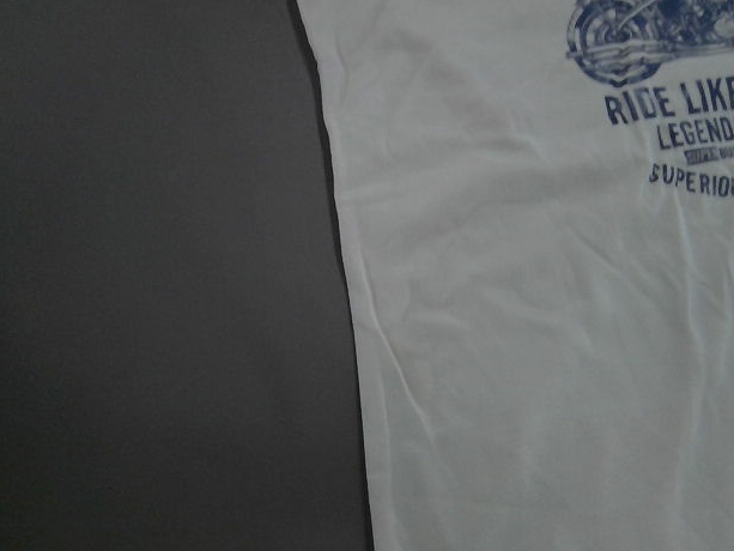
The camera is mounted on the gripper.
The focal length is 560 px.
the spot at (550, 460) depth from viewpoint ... 23.0 centimeters.
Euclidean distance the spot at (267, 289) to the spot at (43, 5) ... 16.1 centimeters.
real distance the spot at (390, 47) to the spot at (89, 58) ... 13.3 centimeters.
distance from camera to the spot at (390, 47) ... 25.7 centimeters.
